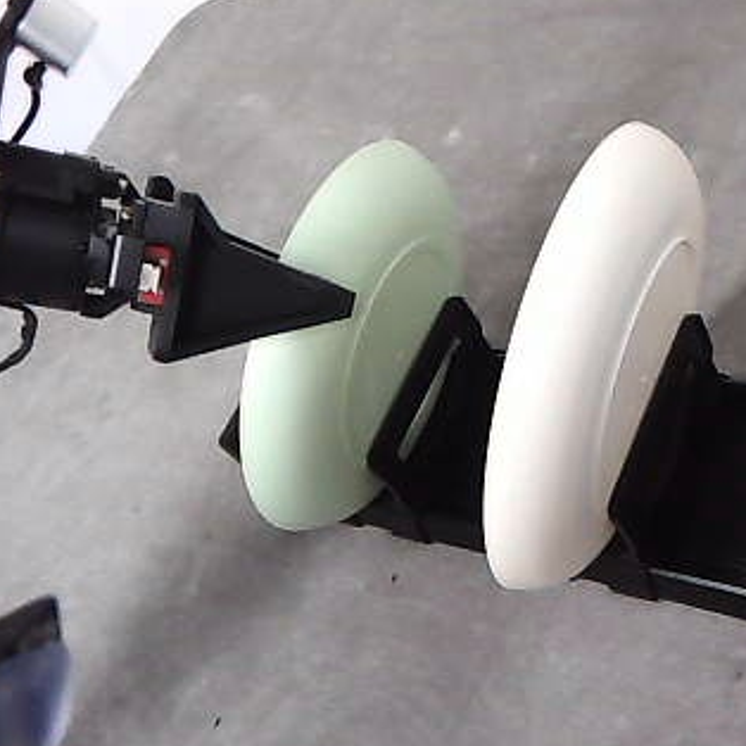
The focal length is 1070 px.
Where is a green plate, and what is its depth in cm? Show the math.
Pixel: (374, 229)
Opposite edges: (269, 522), (419, 152)
Apparent span = sqrt((419 - 269)^2 + (522 - 152)^2) = 399 px
Real span: about 18.3 cm
Distance from the camera = focal length * real span / apparent span = 1070 * 18.3 / 399 = 49.1 cm
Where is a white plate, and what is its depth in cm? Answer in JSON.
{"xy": [611, 293], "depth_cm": 36.7}
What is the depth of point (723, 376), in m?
0.52
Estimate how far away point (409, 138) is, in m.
0.79
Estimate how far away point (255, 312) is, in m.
0.42
